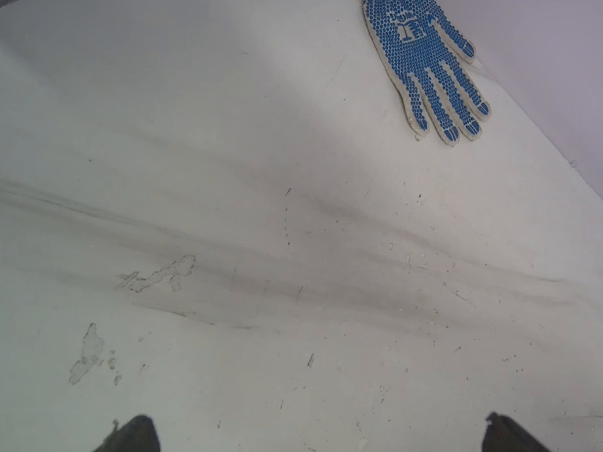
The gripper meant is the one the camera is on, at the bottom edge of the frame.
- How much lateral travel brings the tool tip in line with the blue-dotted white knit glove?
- 97 mm to the right
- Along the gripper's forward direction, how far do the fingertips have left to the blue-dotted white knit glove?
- 360 mm
